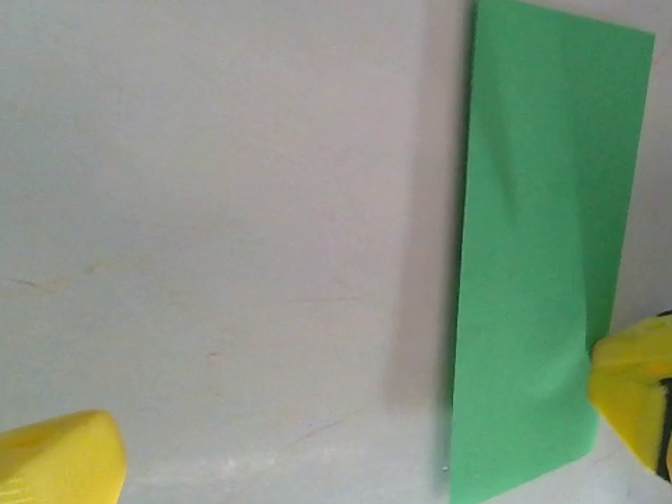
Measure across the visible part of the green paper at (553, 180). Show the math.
Actual size ≈ 20.4 cm
Edge pixels: (533, 478), (565, 12)
Size in the image = √((565 − 533)² + (478 − 12)²) = 467 px
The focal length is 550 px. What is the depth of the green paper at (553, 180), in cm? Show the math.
Distance = focal length × actual size ÷ size in the image = 550 × 20.4 ÷ 467 = 24.0 cm
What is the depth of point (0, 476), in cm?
6.8
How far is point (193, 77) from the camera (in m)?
0.149
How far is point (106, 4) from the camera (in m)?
0.135
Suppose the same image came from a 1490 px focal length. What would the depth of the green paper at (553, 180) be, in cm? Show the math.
Distance = focal length × actual size ÷ size in the image = 1490 × 20.4 ÷ 467 = 65.1 cm
